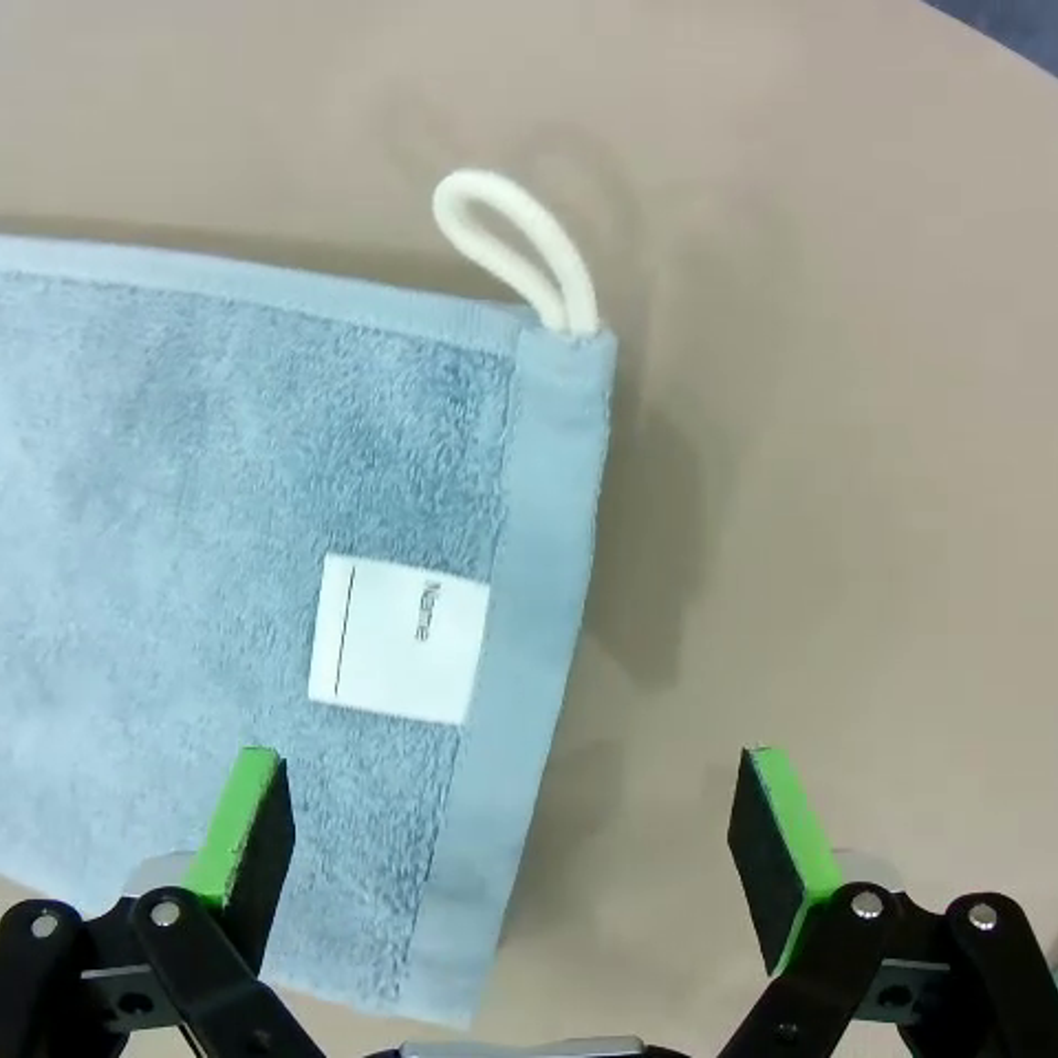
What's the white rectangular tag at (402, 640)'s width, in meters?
0.035 meters

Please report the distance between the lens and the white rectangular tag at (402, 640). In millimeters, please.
166 millimeters

